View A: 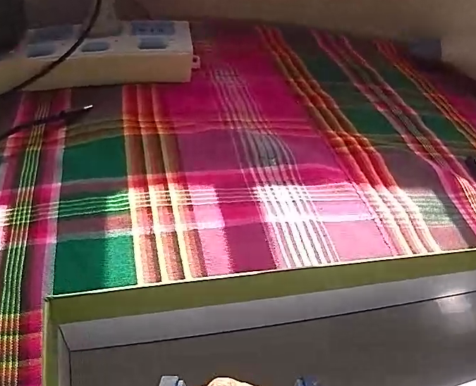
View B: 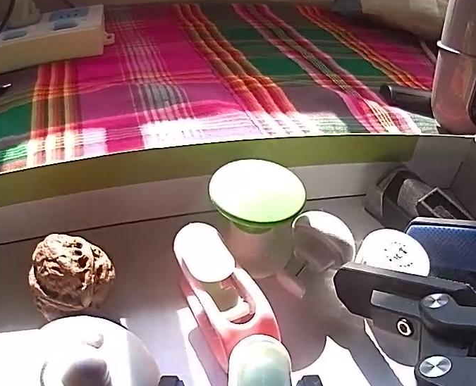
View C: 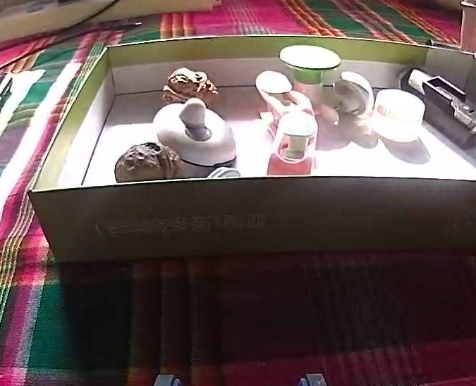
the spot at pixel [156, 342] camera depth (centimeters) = 14
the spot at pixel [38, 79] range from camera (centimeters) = 31
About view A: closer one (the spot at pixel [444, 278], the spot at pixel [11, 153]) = spot at pixel [444, 278]
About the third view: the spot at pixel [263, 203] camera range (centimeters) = 15
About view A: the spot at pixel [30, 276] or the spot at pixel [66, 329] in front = spot at pixel [66, 329]
